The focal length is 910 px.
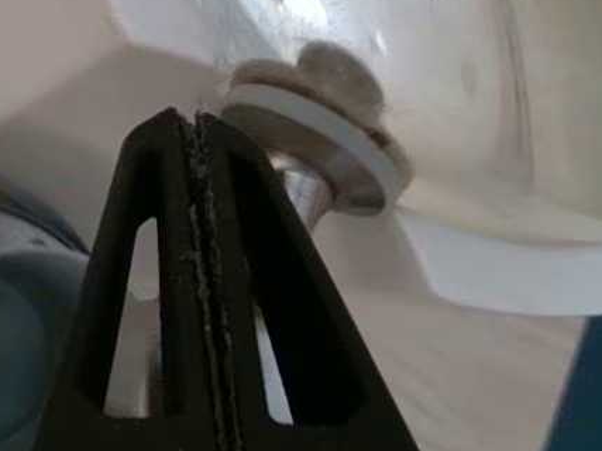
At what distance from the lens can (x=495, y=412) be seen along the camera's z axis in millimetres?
481

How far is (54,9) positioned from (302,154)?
5.5cm

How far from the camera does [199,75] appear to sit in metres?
0.144

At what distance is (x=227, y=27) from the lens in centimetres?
14.2

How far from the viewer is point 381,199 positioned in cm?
14.6

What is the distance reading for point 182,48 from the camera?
13.8 cm

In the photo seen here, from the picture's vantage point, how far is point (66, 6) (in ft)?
0.496

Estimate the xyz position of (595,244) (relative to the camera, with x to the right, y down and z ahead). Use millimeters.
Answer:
(52, 3, 182)

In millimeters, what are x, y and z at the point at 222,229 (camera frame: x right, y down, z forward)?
(-9, 0, 104)

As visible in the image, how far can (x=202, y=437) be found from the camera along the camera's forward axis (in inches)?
3.22

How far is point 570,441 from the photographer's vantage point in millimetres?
931

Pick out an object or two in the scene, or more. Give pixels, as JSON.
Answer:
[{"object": "steel dispenser tap", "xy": [309, 196]}]
